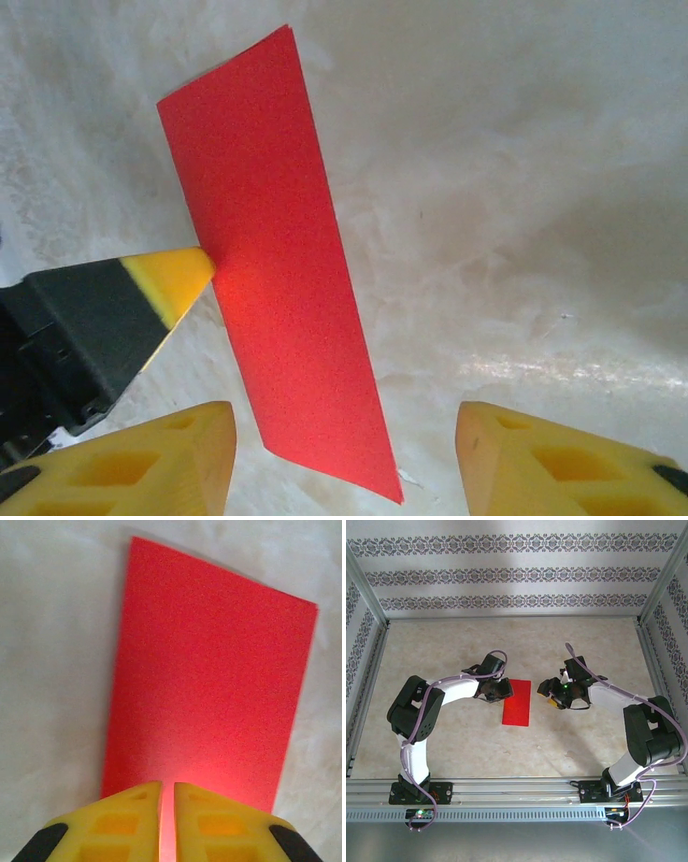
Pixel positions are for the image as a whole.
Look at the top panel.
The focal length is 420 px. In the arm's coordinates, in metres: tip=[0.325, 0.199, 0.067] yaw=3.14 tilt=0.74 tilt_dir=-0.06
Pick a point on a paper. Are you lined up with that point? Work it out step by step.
Paper: pixel (281, 280)
Going straight down, the gripper lands at: (468, 320)
Offset right in the image ≈ -0.088 m
Offset up in the image ≈ -0.014 m (as if seen from straight overhead; perspective puts the point's pixel above the landing spot)
Image right, in the arm's axes = (cos(yaw), sin(yaw)) = (cos(3.14), sin(3.14)) = (-1.000, 0.002)
Image up, in the arm's axes = (-sin(yaw), cos(yaw)) = (-0.002, -1.000)
Move = offset right × image right + offset up × image up = -0.088 × (-1.000, 0.002) + (-0.014) × (-0.002, -1.000) = (0.088, 0.014) m
New position = tip + move = (0.325, 0.199) + (0.088, 0.014) = (0.413, 0.213) m
Length of the move = √(0.088² + 0.014²) = 0.089 m
Lined up (within 0.02 m)? 0.089 ≥ 0.02, so no
